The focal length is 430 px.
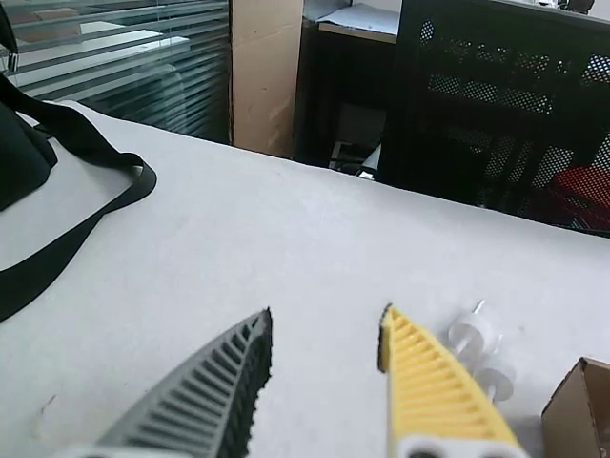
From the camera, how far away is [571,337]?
1.018ft

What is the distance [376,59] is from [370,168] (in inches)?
42.03

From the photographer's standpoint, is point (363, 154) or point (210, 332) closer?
point (210, 332)

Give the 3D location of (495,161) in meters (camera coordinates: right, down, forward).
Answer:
(0.251, -0.092, 0.572)

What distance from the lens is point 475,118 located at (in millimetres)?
545

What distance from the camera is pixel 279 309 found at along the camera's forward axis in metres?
0.299

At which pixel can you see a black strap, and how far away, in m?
[72, 243], 0.325 m

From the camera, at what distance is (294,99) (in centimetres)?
136.6

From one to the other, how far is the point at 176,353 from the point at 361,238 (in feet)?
0.626

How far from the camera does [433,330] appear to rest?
0.981 feet

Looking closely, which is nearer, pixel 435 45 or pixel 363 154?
pixel 435 45

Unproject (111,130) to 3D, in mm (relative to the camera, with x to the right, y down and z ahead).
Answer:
(-227, -118, 507)

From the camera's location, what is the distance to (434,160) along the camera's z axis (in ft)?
2.006

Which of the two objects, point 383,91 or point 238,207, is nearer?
point 238,207

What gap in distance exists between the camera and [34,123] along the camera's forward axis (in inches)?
17.23

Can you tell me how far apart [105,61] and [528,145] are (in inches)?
27.04

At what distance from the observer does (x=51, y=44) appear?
2.120 feet

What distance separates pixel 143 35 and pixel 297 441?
81.6cm
